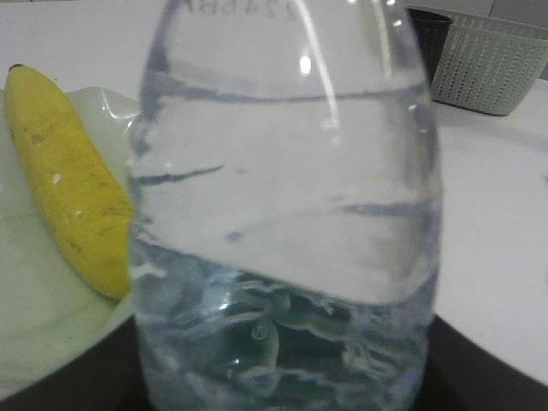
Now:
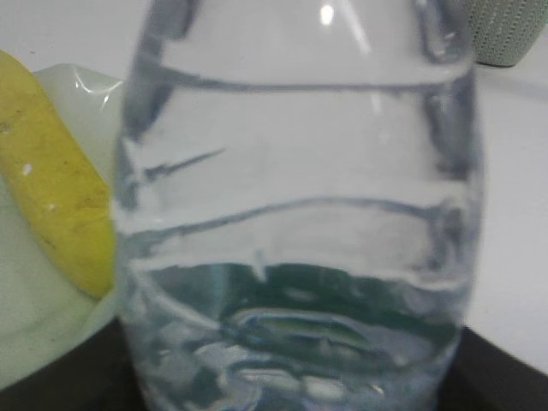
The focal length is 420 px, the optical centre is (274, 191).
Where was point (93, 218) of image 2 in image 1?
[118, 224]
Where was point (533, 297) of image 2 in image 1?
[525, 325]
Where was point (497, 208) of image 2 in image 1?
[491, 242]
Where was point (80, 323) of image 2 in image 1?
[97, 324]
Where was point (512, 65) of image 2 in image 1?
[506, 114]
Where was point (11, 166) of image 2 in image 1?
[41, 175]
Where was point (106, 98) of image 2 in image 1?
[130, 123]
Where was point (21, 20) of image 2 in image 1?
[46, 48]
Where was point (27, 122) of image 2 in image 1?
[59, 136]
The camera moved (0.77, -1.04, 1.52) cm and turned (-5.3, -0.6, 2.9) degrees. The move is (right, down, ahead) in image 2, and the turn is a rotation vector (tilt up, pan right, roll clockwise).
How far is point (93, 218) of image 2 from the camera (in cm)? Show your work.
In image 1: (118, 224)
Lens distortion: small
Corrected for the turn = (118, 224) rotated by (5.3, 0.6, -2.9) degrees = (124, 193)
Shift in x = 124 - 93 = 31 px
Pixels from centre = 124 - 274 = -150 px
Depth = (focal length * move right - pixels from centre * move ahead) / shift = (420 * 0.77 - (-150) * 1.52) / 31 = (323.4 - (-228)) / 31 = 551.4 / 31 = 17.8 cm
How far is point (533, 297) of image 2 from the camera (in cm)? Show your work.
In image 1: (525, 325)
Lens distortion: small
Corrected for the turn = (525, 325) rotated by (5.3, 0.6, -2.9) degrees = (530, 271)
Shift in y = 271 - 297 = -26 px
Pixels from centre = 271 - 191 = 80 px
Depth = (focal length * move down - pixels from centre * move ahead) / shift = (420 * (-1.04) - 80 * 1.52) / (-26) = (-436.8 - 121.6) / (-26) = -558.4 / (-26) = 21.5 cm
